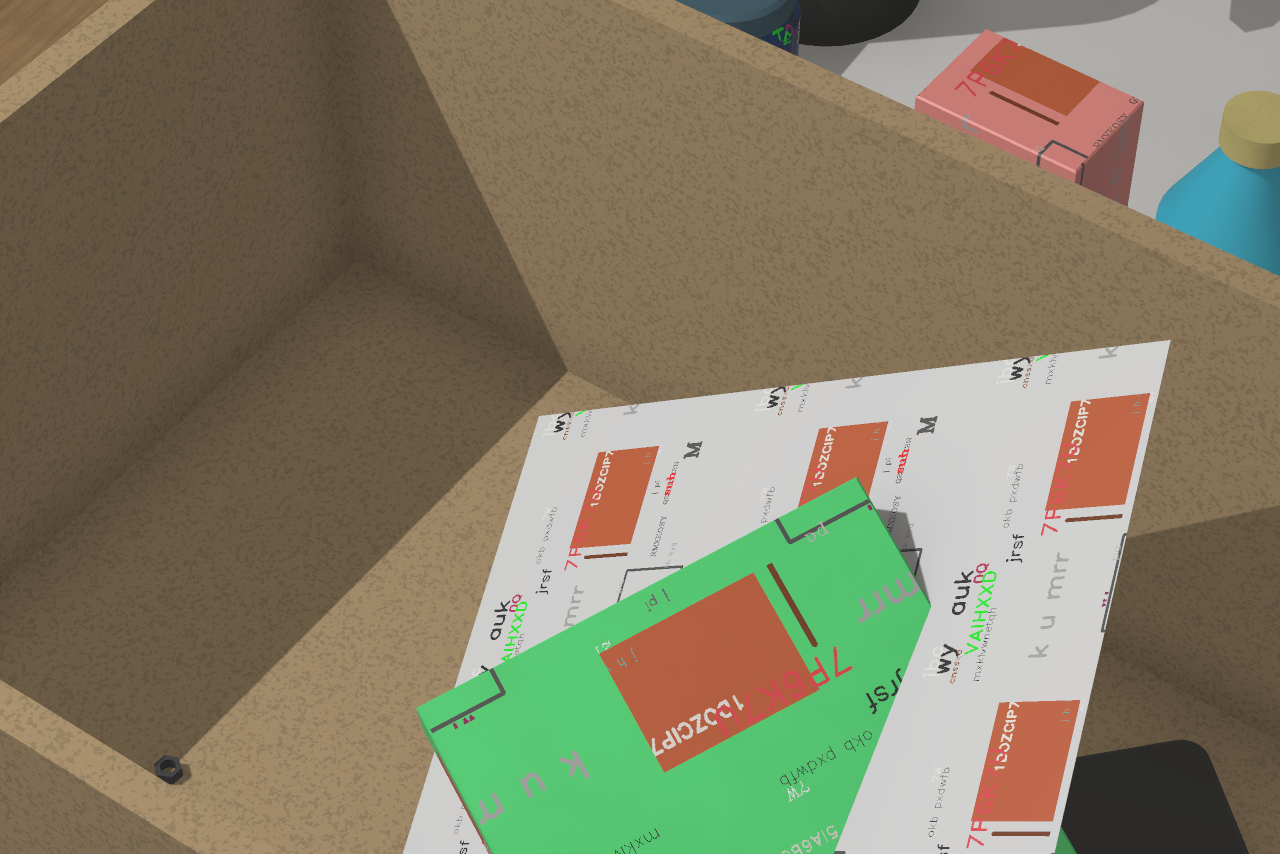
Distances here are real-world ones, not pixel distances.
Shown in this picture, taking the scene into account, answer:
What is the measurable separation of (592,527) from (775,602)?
0.15 meters

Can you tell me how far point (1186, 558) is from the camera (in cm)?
120.0

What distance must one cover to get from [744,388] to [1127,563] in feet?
0.58

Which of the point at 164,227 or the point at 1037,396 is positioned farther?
the point at 164,227

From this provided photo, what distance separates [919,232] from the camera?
1.18 metres

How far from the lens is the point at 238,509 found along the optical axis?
51.70 inches

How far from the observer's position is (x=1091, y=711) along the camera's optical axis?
1.24 m

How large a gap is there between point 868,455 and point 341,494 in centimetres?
28.2

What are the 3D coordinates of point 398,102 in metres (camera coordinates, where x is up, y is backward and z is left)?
(0.135, -1.319, 0.100)

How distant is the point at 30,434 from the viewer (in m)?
1.25

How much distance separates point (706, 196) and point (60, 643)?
0.31 meters

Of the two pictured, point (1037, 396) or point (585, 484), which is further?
point (585, 484)

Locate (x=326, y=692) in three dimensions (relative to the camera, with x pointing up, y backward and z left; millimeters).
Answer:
(-104, -1249, 123)

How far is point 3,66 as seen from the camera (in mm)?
2552

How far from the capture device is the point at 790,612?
1070mm

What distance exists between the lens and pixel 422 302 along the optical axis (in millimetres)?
1395

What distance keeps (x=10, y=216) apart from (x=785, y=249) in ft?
0.96

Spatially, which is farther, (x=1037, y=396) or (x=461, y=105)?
(x=461, y=105)

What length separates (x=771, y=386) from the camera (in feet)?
4.22

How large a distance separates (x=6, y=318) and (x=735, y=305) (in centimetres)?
28.5

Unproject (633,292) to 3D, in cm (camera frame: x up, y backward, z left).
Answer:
(5.5, -130.4, 0.3)
